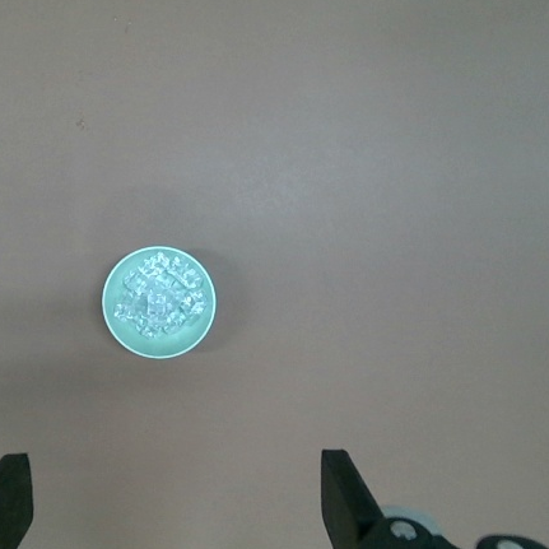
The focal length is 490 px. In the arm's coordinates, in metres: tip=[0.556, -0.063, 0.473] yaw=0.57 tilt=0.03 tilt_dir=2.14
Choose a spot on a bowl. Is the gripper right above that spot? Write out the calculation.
Bowl: at (115, 320)
Going straight down, the gripper lands at: (197, 299)
Error right in the picture ≈ -0.100 m
Error up in the picture ≈ -0.024 m
Picture right, in the arm's axes = (cos(yaw), sin(yaw)) = (cos(0.57), sin(0.57)) = (0.842, 0.540)
Picture up, in the arm's axes = (-sin(yaw), cos(yaw)) = (-0.540, 0.842)
Move = error right × picture right + error up × picture up = -0.100 × (0.842, 0.540) + (-0.024) × (-0.540, 0.842) = (-0.071, -0.074) m
New position = tip + move = (0.556, -0.063) + (-0.071, -0.074) = (0.485, -0.137) m
Length of the move = √((-0.071)² + (-0.074)²) = 0.103 m
Lined up (within 0.02 m)? 0.103 ≥ 0.02, so no
